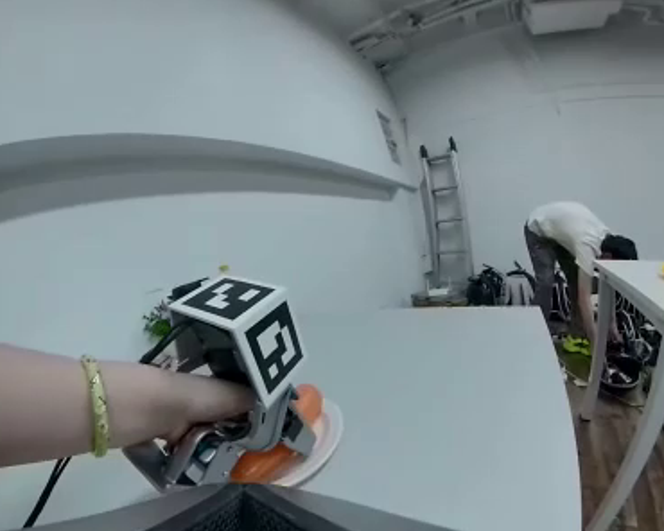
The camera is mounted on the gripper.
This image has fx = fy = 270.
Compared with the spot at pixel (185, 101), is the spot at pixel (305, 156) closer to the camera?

No.

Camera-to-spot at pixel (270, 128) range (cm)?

123

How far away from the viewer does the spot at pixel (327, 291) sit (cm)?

162

